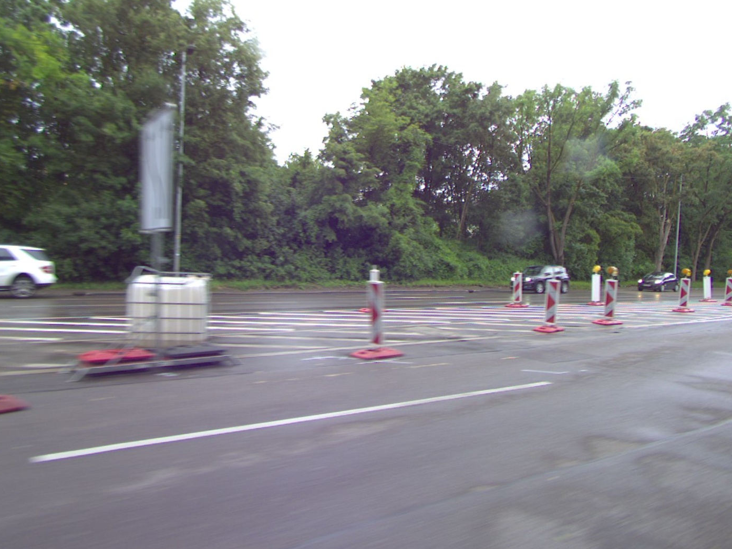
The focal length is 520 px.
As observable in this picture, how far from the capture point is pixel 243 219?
2552 cm

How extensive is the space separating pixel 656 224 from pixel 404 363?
4858cm

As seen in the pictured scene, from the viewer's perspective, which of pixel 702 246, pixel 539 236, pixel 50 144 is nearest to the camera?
pixel 50 144

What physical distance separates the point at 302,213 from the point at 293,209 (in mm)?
1683

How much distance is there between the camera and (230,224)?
2708 centimetres

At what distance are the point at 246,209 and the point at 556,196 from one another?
80.4 feet

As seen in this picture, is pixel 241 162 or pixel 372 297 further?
pixel 241 162

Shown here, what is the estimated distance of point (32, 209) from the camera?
2215 cm

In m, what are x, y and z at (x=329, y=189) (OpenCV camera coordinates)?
(-2.21, -4.85, 30.58)

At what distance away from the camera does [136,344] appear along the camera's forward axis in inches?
299

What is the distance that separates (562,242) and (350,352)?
35.2m

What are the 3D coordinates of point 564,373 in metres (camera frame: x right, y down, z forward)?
(2.82, 1.37, 7.76)

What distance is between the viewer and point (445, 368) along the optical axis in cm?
789

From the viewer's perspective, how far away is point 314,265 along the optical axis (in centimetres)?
2792

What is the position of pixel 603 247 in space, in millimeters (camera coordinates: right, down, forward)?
(19717, -2218, 45435)

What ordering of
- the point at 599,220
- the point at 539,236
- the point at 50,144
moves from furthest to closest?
the point at 599,220, the point at 539,236, the point at 50,144

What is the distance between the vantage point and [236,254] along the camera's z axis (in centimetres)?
2553

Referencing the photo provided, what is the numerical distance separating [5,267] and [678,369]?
18.7 meters

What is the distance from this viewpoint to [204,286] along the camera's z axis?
8424 millimetres

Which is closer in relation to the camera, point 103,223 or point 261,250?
point 103,223

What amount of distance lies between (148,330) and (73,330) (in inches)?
117

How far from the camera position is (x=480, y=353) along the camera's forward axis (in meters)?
9.21

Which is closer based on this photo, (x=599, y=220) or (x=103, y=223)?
(x=103, y=223)
